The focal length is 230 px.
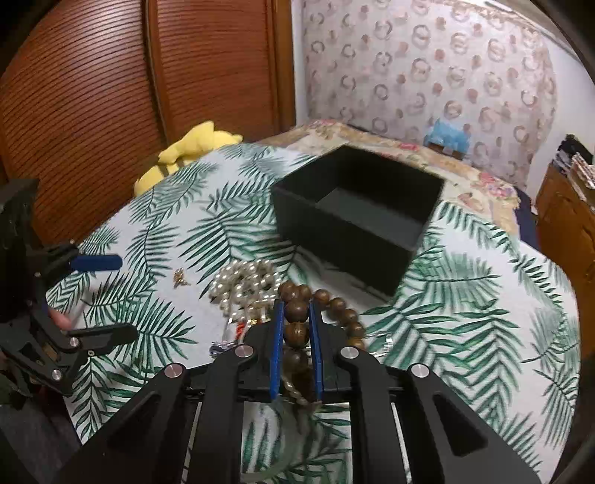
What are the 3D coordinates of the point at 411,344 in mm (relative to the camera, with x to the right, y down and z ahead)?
(85, 69, 144)

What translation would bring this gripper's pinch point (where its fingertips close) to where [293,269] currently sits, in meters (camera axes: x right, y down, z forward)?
(-0.003, -0.020, 0.072)

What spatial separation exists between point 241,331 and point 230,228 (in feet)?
0.405

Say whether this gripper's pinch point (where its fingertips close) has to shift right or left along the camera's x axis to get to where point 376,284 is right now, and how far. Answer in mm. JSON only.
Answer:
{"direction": "right", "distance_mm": 63}

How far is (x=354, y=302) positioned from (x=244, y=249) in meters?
0.116

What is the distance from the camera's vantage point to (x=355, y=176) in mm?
262

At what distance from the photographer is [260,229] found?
0.241 meters

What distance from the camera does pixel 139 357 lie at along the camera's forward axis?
0.144 metres

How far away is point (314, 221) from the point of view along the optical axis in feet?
0.586

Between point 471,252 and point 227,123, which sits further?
point 227,123

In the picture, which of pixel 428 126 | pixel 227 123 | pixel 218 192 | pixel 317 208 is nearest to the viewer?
pixel 317 208

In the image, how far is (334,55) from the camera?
1.485 meters

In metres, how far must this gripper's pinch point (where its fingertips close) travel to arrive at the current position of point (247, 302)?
0.062

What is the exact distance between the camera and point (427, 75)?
3.921 ft

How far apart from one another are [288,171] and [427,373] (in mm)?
314

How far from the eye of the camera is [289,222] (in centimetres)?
20.3

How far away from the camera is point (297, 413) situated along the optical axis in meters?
0.119

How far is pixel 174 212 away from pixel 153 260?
87mm

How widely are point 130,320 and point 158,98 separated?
0.906 meters

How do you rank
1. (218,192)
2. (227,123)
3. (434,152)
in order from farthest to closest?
(434,152) → (227,123) → (218,192)

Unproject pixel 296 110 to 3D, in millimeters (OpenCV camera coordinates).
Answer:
(6, -1495, 2121)

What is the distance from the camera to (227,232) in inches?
9.52

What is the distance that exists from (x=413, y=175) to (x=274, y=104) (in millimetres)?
1276

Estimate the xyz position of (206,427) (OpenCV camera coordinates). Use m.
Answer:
(-0.023, 0.046, 0.044)

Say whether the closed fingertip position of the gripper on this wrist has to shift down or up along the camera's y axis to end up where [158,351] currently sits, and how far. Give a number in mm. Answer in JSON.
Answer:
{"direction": "down", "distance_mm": 45}

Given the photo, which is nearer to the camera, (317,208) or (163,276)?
(317,208)

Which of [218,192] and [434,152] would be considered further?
[434,152]
